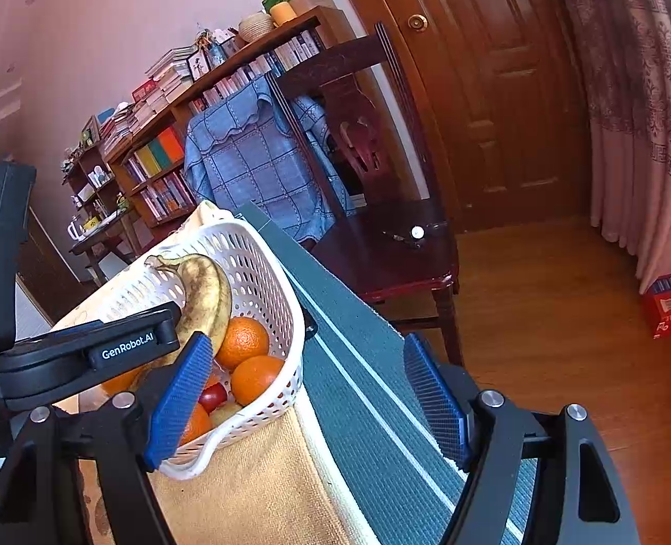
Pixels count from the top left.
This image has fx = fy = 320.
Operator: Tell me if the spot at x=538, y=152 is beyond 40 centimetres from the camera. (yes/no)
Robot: yes
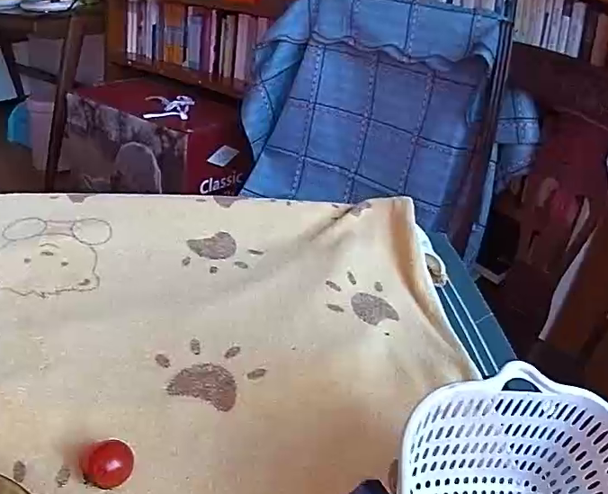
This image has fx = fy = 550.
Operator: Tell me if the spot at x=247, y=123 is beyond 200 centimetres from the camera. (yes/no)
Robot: no
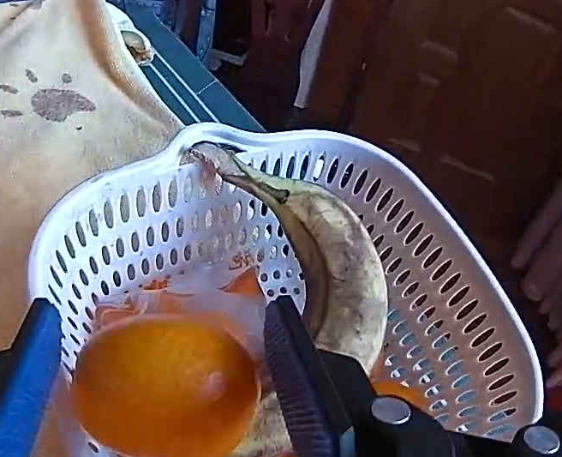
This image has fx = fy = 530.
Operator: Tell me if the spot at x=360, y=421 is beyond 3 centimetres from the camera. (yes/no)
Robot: yes
